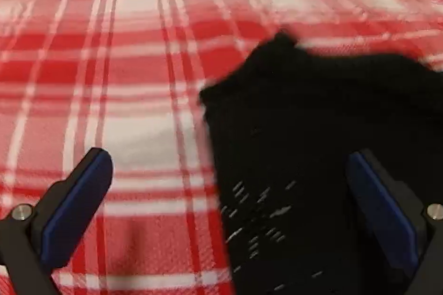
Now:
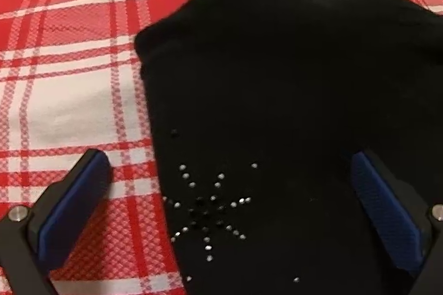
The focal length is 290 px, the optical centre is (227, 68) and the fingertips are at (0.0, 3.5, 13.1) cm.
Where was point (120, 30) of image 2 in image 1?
[177, 76]
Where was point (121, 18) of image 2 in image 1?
[177, 65]
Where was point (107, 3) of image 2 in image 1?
[163, 50]
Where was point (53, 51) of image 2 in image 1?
[119, 90]
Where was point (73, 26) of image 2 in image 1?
[136, 69]
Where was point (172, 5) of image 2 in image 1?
[225, 66]
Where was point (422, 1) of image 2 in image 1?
[435, 50]
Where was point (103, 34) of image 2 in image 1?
[163, 78]
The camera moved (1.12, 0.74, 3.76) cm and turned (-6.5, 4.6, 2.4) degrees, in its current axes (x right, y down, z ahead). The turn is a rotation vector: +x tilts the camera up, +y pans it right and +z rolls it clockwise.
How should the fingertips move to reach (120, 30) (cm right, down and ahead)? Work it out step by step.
Same point in image 1: (177, 76)
Lens distortion: too large to triangulate
Depth by eye ≈ 16.0 cm
Right of the camera ≈ -6.2 cm
Down from the camera ≈ -2.2 cm
Offset = (right, down, depth) − fingertips = (-6.2, -2.2, 16.0) − (0.0, 3.5, 13.1) = (-6.2, -5.7, 2.9) cm
Between the fingers? no
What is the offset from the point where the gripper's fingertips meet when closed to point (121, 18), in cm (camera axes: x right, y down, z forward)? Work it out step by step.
Same point in image 1: (177, 65)
Lens distortion: too large to triangulate
Depth by eye ≈ 16.7 cm
Right of the camera ≈ -6.4 cm
Down from the camera ≈ -3.1 cm
Offset = (right, down, depth) − fingertips = (-6.4, -3.1, 16.7) − (0.0, 3.5, 13.1) = (-6.4, -6.6, 3.6) cm
Between the fingers? no
